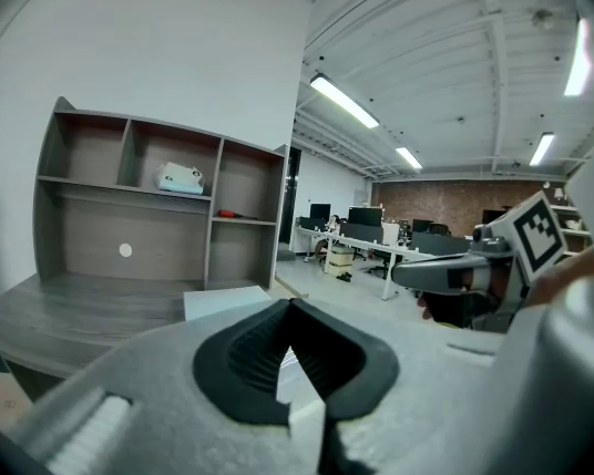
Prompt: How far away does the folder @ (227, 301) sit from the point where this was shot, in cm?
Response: 43.8 cm

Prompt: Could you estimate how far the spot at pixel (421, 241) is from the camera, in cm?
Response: 180.2 cm

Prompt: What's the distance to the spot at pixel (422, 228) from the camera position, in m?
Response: 3.676 m

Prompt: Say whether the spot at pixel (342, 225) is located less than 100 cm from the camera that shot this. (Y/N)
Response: N

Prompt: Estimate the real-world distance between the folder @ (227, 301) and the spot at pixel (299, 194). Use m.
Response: 3.634 m

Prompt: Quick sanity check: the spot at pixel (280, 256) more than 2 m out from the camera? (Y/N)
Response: Y

